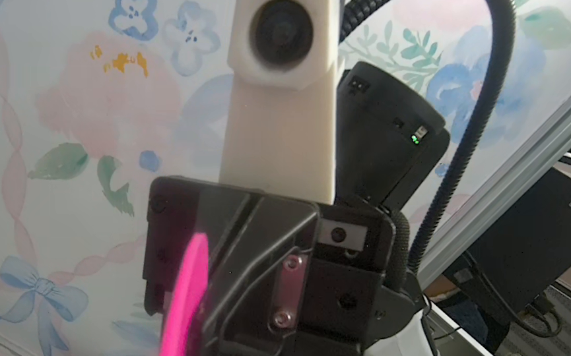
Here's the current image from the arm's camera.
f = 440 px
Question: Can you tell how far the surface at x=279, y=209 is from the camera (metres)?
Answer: about 0.170 metres

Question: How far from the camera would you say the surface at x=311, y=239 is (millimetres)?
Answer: about 174 millimetres

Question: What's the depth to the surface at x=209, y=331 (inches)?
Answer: about 4.5 inches

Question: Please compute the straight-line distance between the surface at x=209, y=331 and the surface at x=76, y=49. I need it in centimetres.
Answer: about 53.1 centimetres

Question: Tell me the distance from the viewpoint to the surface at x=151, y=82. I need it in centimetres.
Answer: about 57.5 centimetres

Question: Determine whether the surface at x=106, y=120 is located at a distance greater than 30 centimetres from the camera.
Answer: yep

